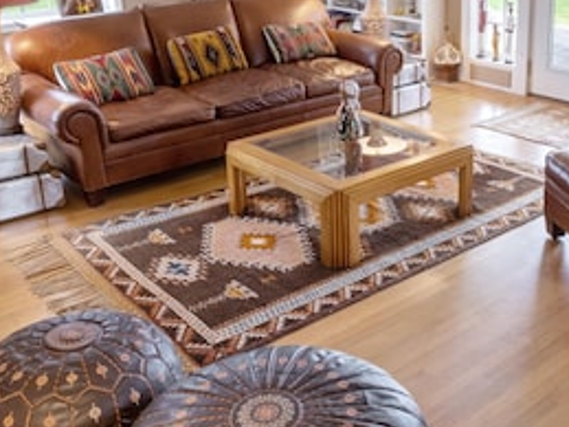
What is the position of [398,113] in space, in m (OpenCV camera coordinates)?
(0.84, -0.74, 5.28)

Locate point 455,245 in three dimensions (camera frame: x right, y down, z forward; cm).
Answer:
(82, 15, 344)

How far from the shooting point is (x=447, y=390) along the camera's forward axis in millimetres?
2509

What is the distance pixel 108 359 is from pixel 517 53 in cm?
458

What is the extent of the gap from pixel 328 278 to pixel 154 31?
243 centimetres

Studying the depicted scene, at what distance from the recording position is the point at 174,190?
4349mm

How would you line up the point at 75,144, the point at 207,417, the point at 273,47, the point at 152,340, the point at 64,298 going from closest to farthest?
the point at 207,417, the point at 152,340, the point at 64,298, the point at 75,144, the point at 273,47

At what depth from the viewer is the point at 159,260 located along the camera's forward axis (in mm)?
3551

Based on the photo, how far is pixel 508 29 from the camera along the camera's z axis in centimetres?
580

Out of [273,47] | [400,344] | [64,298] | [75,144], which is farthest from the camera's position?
[273,47]

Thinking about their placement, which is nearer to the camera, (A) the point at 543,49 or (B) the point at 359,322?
(B) the point at 359,322

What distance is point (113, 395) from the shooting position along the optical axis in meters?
2.08

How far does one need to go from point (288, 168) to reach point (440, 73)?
10.8ft

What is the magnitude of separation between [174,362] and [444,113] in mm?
3667

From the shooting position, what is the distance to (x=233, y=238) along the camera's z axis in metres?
3.70

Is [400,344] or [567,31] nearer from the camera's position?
[400,344]

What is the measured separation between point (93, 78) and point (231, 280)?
175 centimetres

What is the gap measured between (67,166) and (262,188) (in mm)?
1048

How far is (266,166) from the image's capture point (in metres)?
3.57

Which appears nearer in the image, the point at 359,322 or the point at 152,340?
the point at 152,340

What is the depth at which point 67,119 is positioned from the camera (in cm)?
394

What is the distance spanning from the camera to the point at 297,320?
2982 millimetres

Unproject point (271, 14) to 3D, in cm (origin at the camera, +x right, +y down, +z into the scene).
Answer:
(-9, -144, 525)
